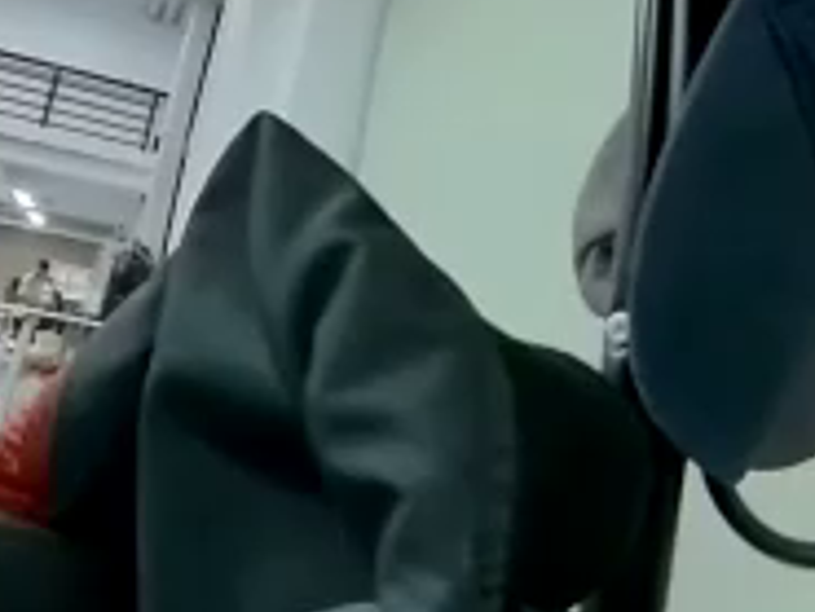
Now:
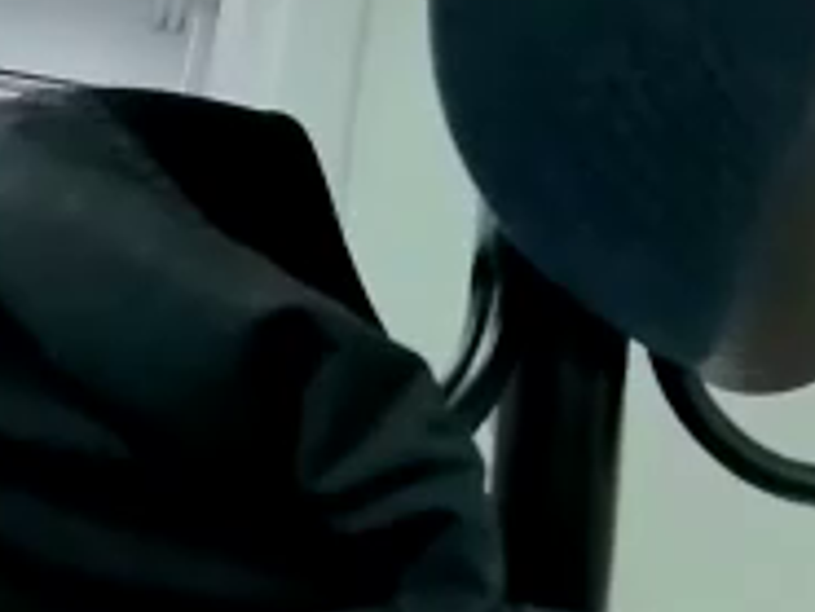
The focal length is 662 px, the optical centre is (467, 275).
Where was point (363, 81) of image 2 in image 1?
[373, 98]
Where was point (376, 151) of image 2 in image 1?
[382, 164]
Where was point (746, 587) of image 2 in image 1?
out of view
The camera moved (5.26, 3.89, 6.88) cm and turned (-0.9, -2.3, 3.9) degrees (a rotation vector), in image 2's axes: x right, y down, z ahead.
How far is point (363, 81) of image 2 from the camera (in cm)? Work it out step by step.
In image 1: (373, 98)
Lens distortion: small
Corrected for the turn = (373, 98) rotated by (0.9, 2.3, -3.9) degrees = (387, 94)
Disparity in x = 387 − 363 = 24 px
Pixels from centre = 387 − 467 = -80 px
Depth = (focal length × move right − pixels from centre × move ahead) ÷ disparity = (662 × 5.26 − (-80) × 6.88) ÷ 24 = (3482.12 − (-550.4)) ÷ 24 = 4032.52 ÷ 24 = 168.0 cm
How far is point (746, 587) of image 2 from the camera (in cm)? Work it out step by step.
In image 1: out of view, so can't triangulate
Depth ≈ 49.1 cm
